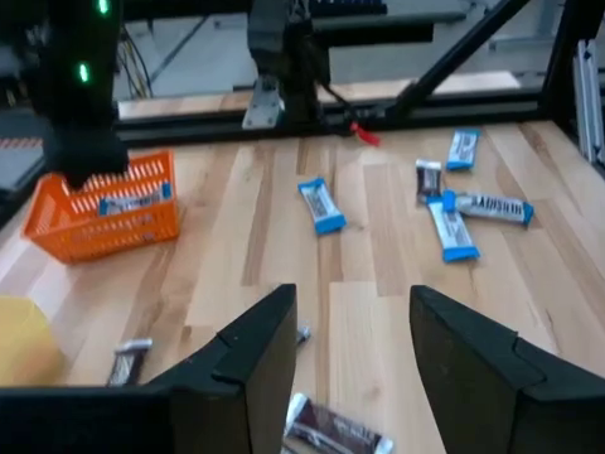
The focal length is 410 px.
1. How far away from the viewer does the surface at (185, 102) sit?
About 70.7 centimetres.
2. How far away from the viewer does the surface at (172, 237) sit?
About 45.9 centimetres.
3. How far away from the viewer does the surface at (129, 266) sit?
About 43.5 centimetres.
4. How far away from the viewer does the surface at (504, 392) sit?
About 6.1 centimetres.
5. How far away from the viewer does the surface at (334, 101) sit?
About 62.7 centimetres.
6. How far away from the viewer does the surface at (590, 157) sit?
About 48.4 centimetres.
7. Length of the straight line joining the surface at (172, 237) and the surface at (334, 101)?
About 32.8 centimetres.
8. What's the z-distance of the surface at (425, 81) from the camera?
About 54.5 centimetres.
